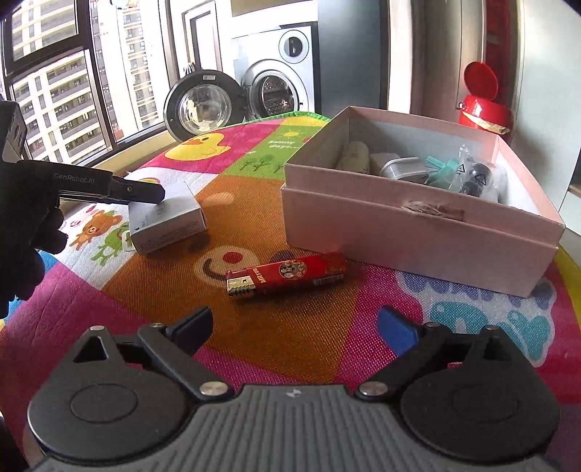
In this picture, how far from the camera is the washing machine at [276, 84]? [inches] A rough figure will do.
roughly 54 inches
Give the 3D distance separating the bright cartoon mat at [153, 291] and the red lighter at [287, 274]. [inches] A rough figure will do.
roughly 4 inches
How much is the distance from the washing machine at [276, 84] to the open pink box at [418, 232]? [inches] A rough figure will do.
roughly 61 inches
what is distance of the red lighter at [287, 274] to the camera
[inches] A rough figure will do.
roughly 7 inches
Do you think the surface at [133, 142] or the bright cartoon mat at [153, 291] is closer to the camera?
the bright cartoon mat at [153, 291]
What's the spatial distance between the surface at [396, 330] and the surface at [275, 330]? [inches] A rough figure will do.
roughly 3 inches
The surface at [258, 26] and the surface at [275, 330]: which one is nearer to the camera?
the surface at [275, 330]
